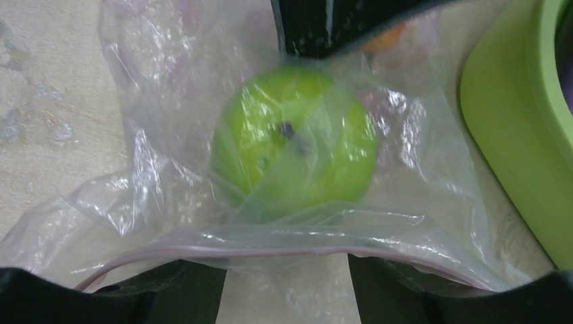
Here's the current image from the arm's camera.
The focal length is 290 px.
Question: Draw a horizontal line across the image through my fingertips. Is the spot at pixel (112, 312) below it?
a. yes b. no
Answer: a

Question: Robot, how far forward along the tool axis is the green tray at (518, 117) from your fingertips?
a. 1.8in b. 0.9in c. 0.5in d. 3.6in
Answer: a

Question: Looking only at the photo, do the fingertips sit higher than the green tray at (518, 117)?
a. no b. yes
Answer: a

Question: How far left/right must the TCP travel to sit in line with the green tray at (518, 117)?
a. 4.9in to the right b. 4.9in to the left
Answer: a

